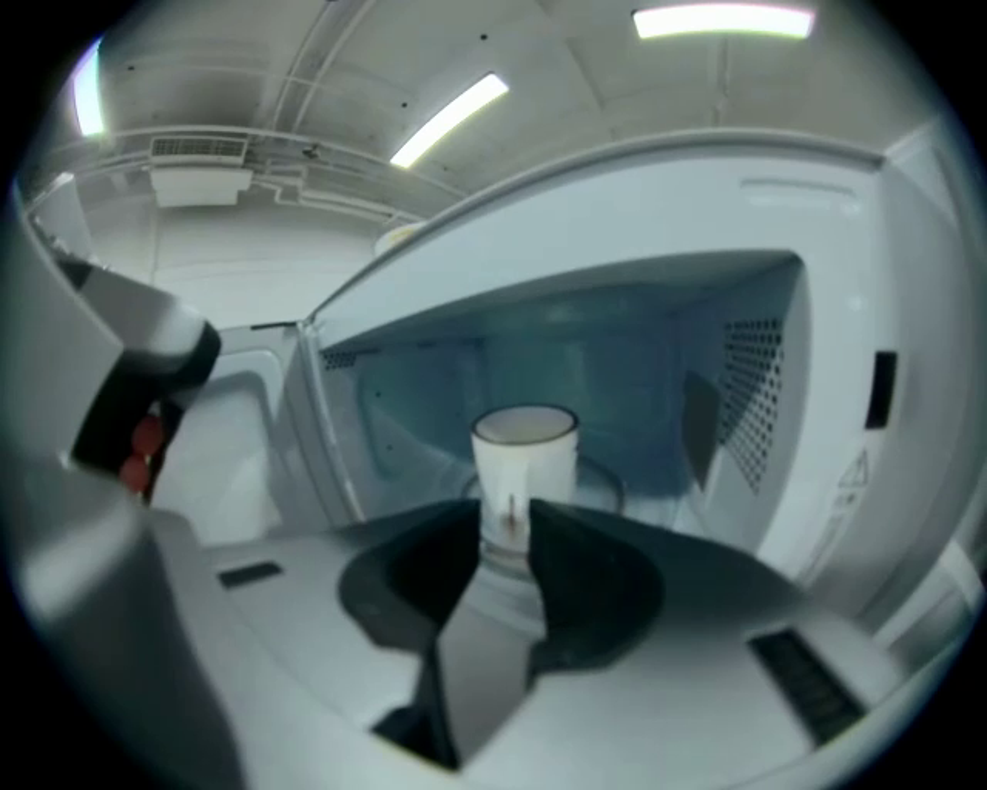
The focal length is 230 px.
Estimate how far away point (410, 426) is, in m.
0.27
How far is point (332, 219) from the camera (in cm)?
225.1
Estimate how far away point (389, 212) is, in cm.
236.6
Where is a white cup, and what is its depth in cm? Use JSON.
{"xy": [522, 445], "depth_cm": 13.7}
